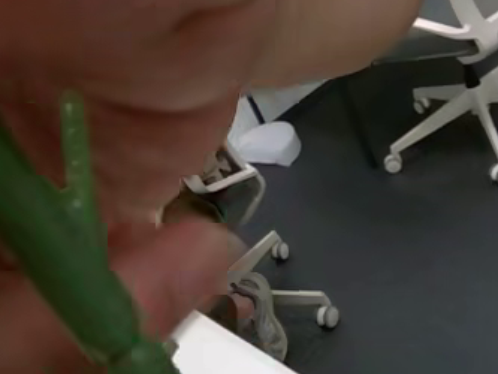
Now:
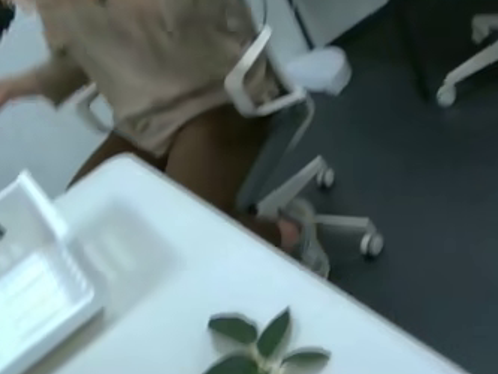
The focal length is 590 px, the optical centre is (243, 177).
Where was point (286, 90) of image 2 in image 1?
[237, 167]
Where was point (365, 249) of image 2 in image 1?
[322, 320]
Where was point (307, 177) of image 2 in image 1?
[261, 251]
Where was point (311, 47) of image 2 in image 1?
[262, 121]
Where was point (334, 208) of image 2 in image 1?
[289, 282]
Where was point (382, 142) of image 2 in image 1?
[333, 213]
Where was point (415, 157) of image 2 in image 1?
[366, 226]
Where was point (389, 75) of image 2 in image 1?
[337, 147]
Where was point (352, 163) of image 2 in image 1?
[305, 234]
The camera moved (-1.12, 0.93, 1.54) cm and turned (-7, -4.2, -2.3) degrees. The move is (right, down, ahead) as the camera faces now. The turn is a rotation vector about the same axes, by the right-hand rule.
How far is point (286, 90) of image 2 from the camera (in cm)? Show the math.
Match in image 1: (237, 167)
Lens distortion: small
Corrected for the turn = (237, 167) rotated by (7, 4.2, 2.3) degrees = (282, 95)
Disparity in y = 95 - 90 = 5 px, too small to triangulate
Depth ~ 156.3 cm
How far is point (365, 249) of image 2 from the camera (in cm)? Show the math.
Match in image 1: (322, 320)
Lens distortion: small
Corrected for the turn = (322, 320) rotated by (7, 4.2, 2.3) degrees = (360, 251)
Disparity in x = 360 - 365 = -5 px, too small to triangulate
Depth ~ 166.3 cm
